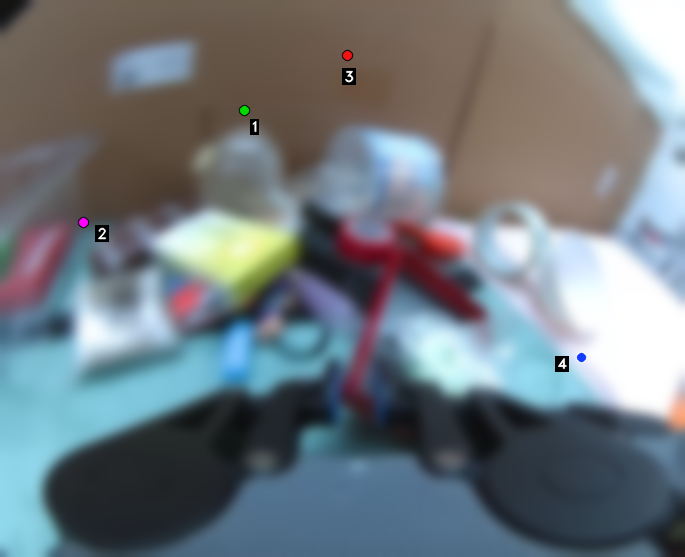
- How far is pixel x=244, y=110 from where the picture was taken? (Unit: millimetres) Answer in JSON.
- {"value_mm": 276}
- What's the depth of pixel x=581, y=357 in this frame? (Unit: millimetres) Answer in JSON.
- {"value_mm": 251}
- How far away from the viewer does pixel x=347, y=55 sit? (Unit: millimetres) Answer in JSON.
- {"value_mm": 278}
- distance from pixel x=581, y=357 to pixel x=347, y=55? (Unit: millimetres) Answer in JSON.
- {"value_mm": 390}
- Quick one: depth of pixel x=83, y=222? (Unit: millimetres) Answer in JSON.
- {"value_mm": 254}
